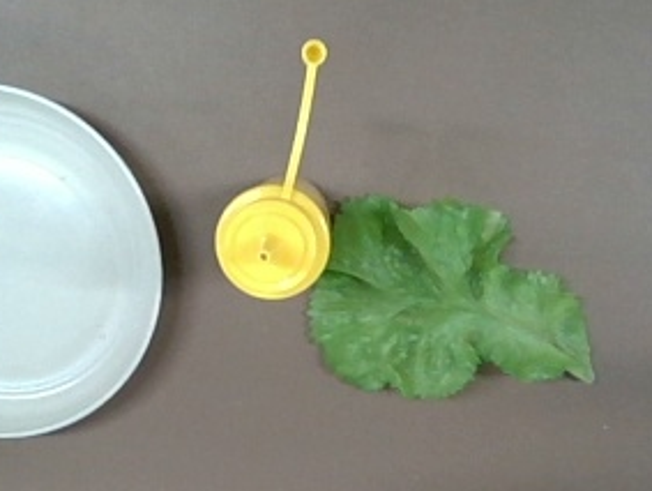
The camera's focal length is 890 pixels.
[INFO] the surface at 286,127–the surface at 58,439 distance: 231 mm
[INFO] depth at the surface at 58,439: 529 mm
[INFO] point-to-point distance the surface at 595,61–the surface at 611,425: 205 mm
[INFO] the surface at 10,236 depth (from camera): 511 mm
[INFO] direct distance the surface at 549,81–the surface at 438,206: 94 mm
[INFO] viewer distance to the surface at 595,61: 499 mm
